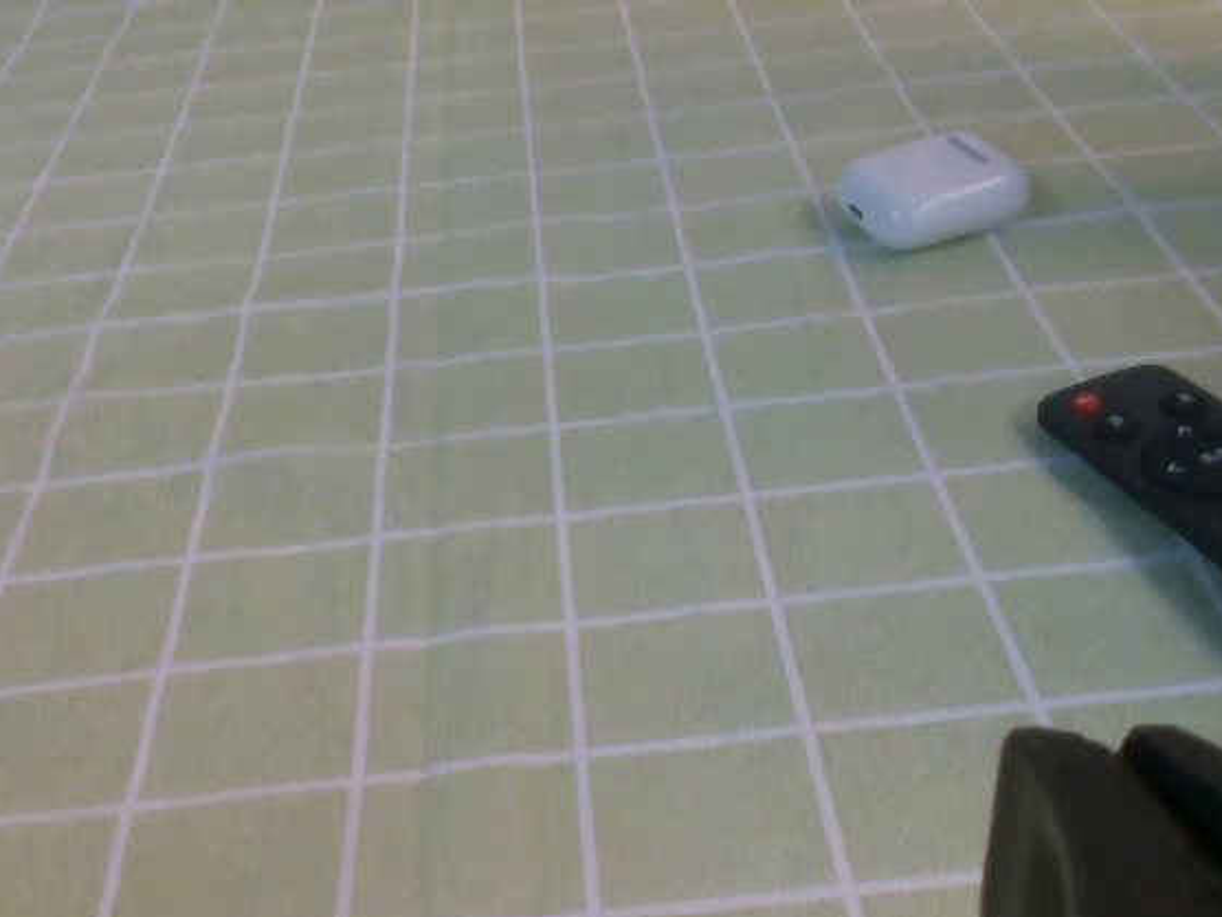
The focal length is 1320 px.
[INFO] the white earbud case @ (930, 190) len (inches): 2.2
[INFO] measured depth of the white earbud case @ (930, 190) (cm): 41.7
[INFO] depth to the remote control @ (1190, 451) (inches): 12.5
